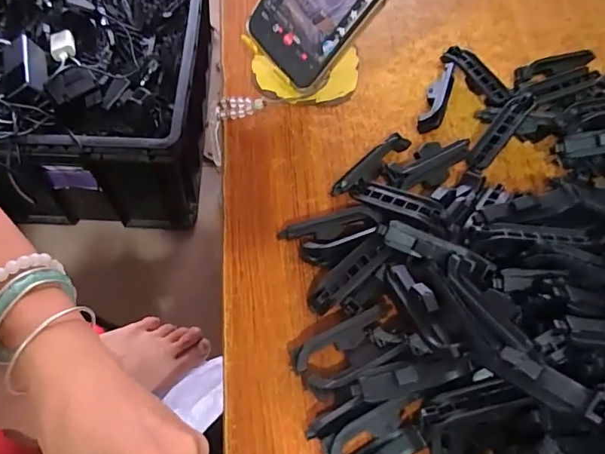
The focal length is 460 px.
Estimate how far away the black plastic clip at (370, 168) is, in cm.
35.5
